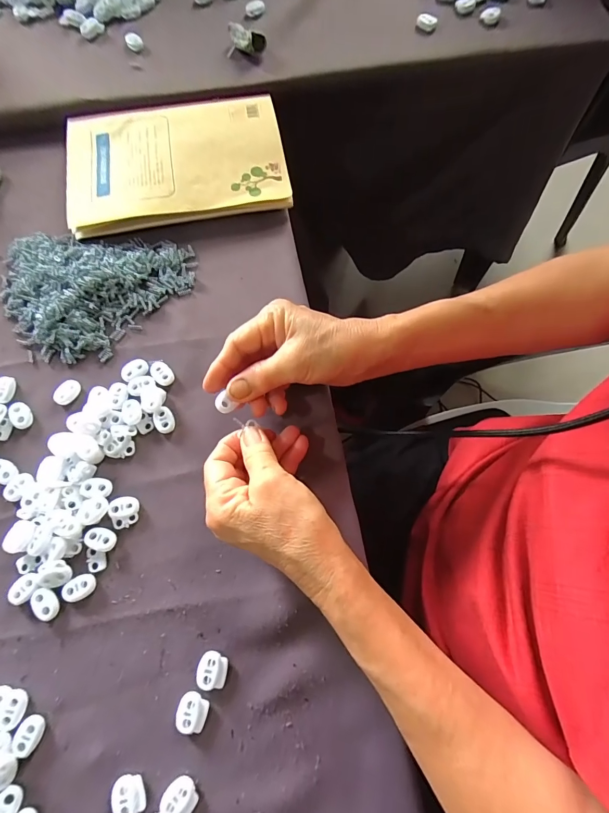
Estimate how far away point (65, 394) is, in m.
0.312
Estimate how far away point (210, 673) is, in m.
0.253
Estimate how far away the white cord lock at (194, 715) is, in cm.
24.7
